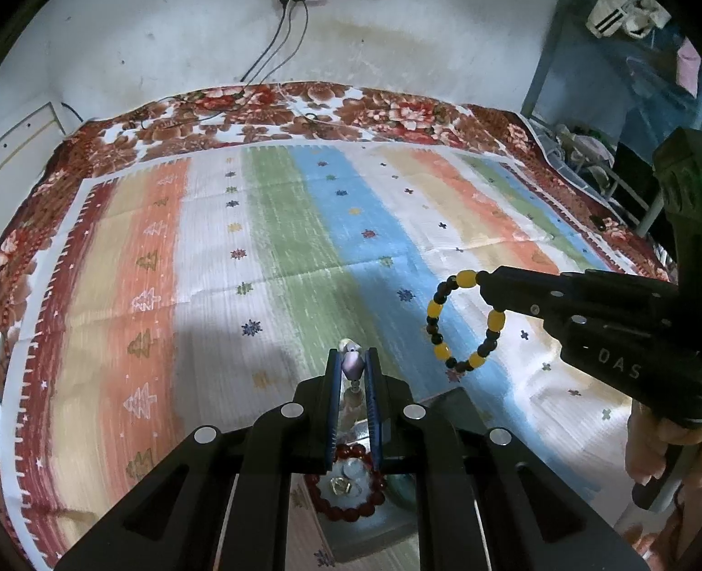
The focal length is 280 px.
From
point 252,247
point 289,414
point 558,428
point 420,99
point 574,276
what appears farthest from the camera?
point 420,99

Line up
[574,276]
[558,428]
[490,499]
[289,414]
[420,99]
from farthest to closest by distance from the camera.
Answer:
1. [420,99]
2. [558,428]
3. [574,276]
4. [289,414]
5. [490,499]

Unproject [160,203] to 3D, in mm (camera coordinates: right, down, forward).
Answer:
(-337, -146, 395)

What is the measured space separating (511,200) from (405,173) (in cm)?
30.2

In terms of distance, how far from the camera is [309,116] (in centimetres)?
74.0

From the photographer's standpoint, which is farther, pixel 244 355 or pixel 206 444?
pixel 244 355

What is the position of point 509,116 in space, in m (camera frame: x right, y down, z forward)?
(0.729, -0.783, 0.968)

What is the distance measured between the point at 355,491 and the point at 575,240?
775 mm

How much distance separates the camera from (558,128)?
1.11 meters

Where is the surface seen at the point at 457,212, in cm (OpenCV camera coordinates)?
(21.1, -14.6, 51.4)

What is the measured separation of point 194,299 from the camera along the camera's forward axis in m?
0.29

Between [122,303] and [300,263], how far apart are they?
247 millimetres

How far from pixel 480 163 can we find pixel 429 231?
1.711 feet

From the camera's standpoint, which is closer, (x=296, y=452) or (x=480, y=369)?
(x=296, y=452)

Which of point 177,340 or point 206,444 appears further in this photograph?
point 177,340

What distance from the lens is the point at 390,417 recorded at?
0.249 ft

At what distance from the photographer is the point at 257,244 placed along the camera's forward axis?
369mm

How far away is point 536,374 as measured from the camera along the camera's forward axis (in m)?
0.29

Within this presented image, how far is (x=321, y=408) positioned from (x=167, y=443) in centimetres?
20.6

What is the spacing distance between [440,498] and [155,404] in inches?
10.45

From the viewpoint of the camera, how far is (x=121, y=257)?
1.011 feet

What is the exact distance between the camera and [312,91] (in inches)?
31.03

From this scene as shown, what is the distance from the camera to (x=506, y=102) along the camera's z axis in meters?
1.04
